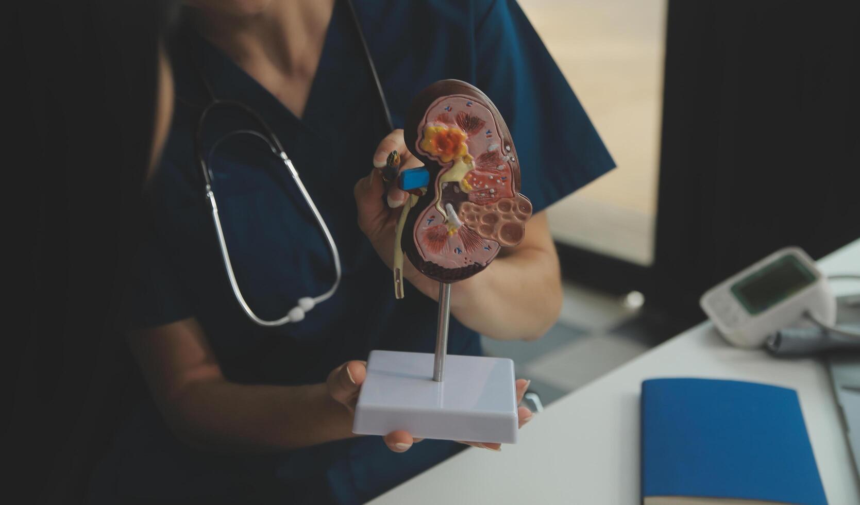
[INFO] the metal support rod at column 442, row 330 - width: 0.008 m
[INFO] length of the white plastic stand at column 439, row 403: 0.103 m
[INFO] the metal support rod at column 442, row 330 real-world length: 0.066 m
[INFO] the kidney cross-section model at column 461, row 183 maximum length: 0.126 m
